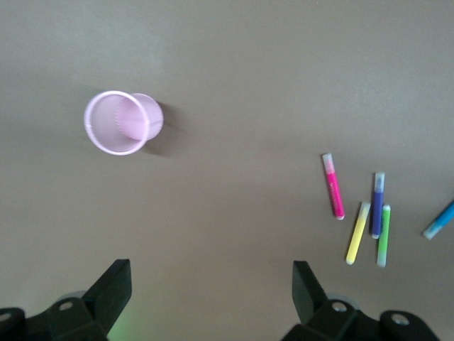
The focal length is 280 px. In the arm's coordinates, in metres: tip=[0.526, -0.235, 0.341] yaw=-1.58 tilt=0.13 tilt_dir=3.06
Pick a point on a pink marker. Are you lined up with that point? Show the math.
Pink marker: at (335, 191)
Where the gripper would land: (225, 166)
Gap right in the image ≈ 0.201 m
Gap up in the image ≈ -0.049 m
Image right, in the arm's axes = (cos(yaw), sin(yaw)) = (cos(-1.58), sin(-1.58)) = (-0.009, -1.000)
Image up, in the arm's axes = (-sin(yaw), cos(yaw)) = (1.000, -0.009)
Move = gap right × image right + gap up × image up = 0.201 × (-0.009, -1.000) + (-0.049) × (1.000, -0.009) = (-0.051, -0.201) m
Target = tip + move = (0.526, -0.235) + (-0.051, -0.201) = (0.475, -0.436) m
Distance to move = √((-0.051)² + (-0.201)²) = 0.207 m
Lined up (within 0.02 m)? 0.207 ≥ 0.02, so no
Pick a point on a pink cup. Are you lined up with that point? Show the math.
Pink cup: at (120, 120)
Where the gripper would land: (225, 166)
Gap right in the image ≈ -0.175 m
Gap up in the image ≈ 0.085 m
Image right, in the arm's axes = (cos(yaw), sin(yaw)) = (cos(-1.58), sin(-1.58)) = (-0.009, -1.000)
Image up, in the arm's axes = (-sin(yaw), cos(yaw)) = (1.000, -0.009)
Move = gap right × image right + gap up × image up = -0.175 × (-0.009, -1.000) + 0.085 × (1.000, -0.009) = (0.087, 0.174) m
Target = tip + move = (0.526, -0.235) + (0.087, 0.174) = (0.613, -0.061) m
Distance to move = √(0.087² + 0.174²) = 0.195 m
Lined up (within 0.02 m)? 0.195 ≥ 0.02, so no
